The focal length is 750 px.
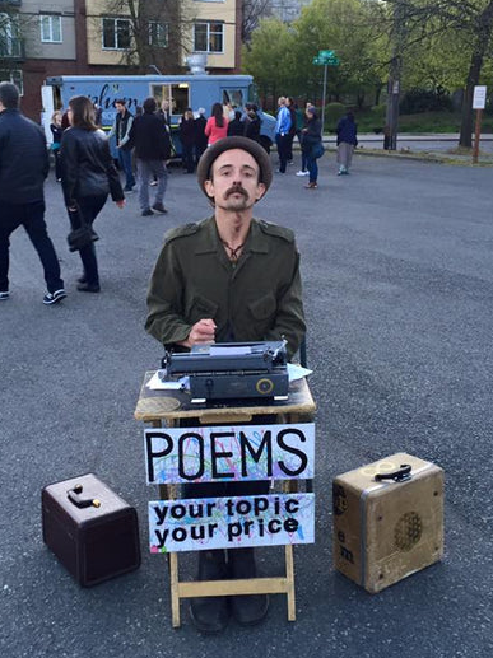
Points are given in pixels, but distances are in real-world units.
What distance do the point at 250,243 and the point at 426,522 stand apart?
1379mm

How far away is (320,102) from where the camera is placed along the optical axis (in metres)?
65.6

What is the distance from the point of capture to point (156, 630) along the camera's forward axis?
287cm

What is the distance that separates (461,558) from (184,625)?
1.26 m

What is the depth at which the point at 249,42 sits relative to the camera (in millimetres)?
68596

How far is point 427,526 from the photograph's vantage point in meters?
3.20

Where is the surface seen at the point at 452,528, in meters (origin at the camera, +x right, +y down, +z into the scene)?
(0.96, 0.93, 3.55)

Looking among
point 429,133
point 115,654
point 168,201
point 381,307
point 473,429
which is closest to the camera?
point 115,654

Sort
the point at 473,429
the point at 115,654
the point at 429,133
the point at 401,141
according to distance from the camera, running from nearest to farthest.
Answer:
the point at 115,654 → the point at 473,429 → the point at 401,141 → the point at 429,133

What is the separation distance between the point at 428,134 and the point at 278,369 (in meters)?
50.0

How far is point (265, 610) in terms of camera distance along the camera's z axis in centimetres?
294

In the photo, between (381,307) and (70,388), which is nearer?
(70,388)

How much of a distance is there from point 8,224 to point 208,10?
37781mm

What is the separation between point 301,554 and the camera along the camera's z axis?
3380 mm

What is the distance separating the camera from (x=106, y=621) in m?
2.91

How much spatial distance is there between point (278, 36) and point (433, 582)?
66.1 meters

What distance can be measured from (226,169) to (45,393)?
2691 millimetres

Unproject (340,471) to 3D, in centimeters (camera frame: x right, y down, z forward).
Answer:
(50, 75, 402)

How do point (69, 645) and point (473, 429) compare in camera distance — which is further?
point (473, 429)

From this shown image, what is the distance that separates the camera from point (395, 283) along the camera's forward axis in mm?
8190

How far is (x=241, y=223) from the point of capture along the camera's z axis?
3.08m

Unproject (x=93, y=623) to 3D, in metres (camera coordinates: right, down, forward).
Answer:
(-0.59, 1.13, 2.91)

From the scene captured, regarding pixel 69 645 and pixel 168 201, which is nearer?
pixel 69 645
